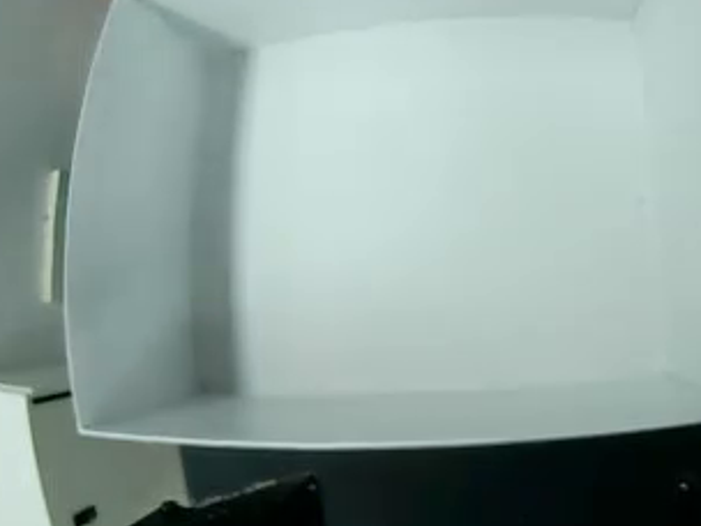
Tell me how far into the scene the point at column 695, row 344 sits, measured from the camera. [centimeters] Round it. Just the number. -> 24
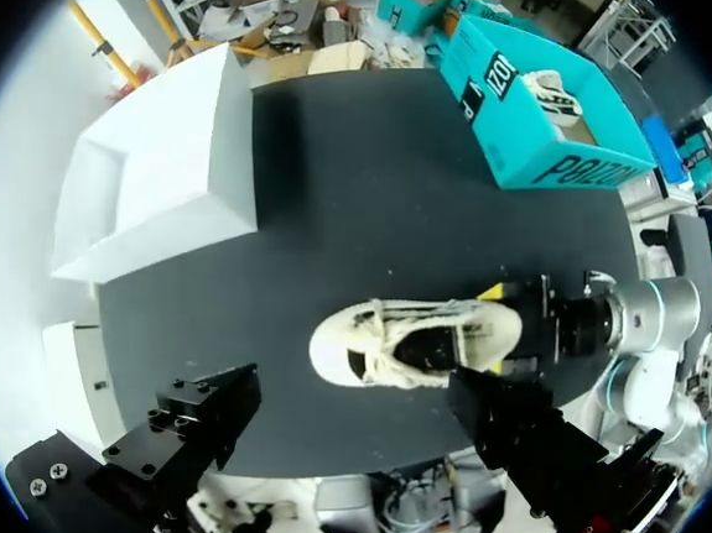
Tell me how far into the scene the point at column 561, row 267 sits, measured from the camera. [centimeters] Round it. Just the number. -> 34
